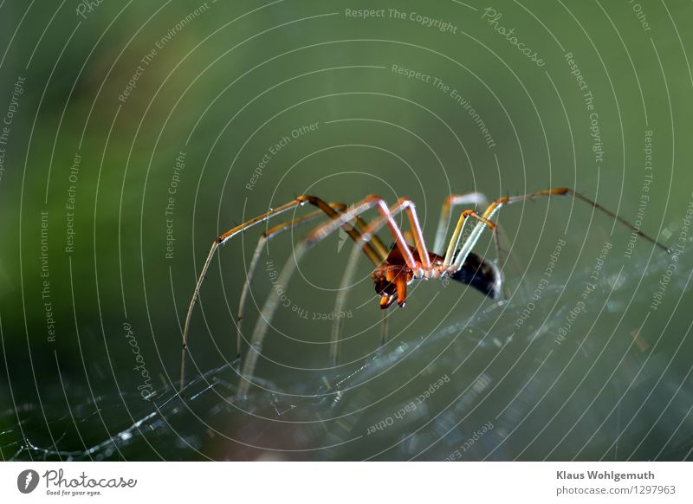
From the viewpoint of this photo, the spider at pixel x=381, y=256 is 4.0 cm away.
